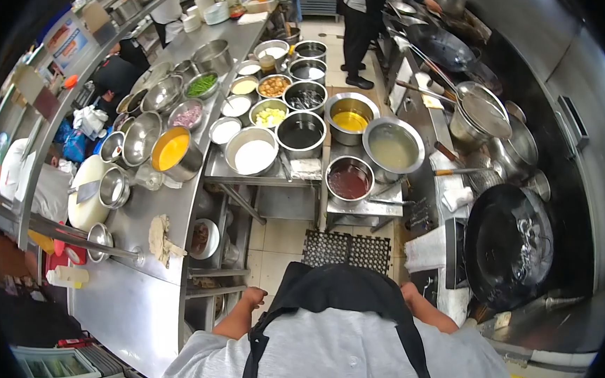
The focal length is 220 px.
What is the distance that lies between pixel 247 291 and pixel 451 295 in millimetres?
679

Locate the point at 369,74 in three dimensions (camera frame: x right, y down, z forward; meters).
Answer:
(0.673, -1.169, 1.898)

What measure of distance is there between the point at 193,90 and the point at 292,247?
1075 millimetres

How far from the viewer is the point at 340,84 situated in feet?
6.27

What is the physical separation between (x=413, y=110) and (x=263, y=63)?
2.653ft

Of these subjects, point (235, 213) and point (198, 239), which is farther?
point (235, 213)

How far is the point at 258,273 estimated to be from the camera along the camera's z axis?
1345 mm

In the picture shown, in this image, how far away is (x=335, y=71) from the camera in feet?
6.32

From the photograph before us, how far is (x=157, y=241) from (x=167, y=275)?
0.386 ft

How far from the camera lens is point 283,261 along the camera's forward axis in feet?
4.42

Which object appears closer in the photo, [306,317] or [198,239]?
[306,317]

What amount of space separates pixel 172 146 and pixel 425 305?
956mm

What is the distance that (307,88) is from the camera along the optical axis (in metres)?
0.75

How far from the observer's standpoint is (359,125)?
108.4 cm

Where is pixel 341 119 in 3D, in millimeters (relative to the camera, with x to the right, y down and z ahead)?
(199, -359, 1066)

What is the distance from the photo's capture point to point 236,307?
0.51 m

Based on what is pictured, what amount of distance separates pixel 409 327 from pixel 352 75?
6.933 feet

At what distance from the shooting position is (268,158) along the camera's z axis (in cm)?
66.3

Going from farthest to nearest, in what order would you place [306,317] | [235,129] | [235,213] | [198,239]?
[235,213], [198,239], [235,129], [306,317]

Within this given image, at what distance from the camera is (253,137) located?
681mm

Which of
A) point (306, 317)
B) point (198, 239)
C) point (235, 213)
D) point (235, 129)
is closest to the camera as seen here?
point (306, 317)

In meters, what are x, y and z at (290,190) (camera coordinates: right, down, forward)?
(-0.071, 0.009, 1.300)
